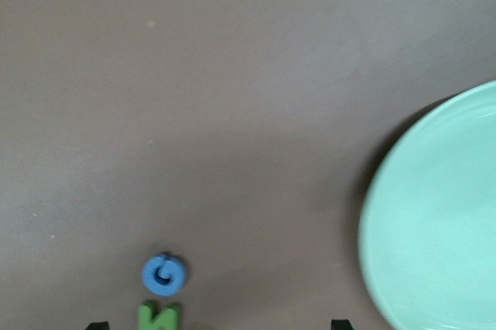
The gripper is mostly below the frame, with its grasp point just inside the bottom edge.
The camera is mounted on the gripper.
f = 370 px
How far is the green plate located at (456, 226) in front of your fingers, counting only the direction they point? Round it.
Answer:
10 cm
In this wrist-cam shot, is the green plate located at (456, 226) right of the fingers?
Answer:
yes
